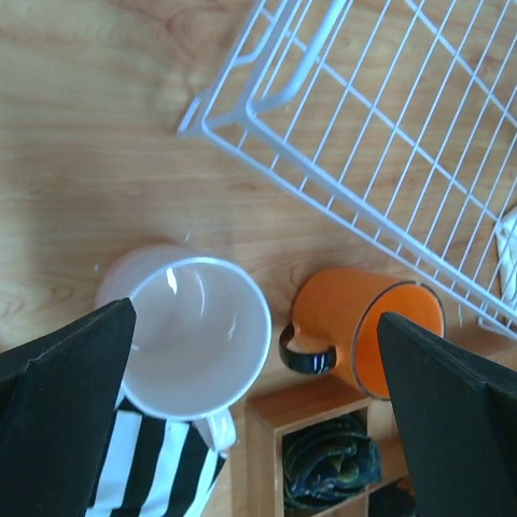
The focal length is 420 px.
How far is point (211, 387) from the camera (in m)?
0.24
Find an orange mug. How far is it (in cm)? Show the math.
Location: (339, 306)
Opposite edges: (346, 382), (381, 275)
Apparent size = √((381 - 346)² + (382 - 275)²) = 113 px
Actual size ≈ 7.9 cm
Depth = focal length × actual size / apparent size = 420 × 7.9 / 113 = 29.4 cm
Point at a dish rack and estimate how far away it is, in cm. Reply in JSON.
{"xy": [402, 115], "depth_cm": 37.4}
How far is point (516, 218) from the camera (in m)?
0.46
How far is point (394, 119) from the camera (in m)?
0.37
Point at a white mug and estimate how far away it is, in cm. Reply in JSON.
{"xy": [203, 325], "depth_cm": 30.8}
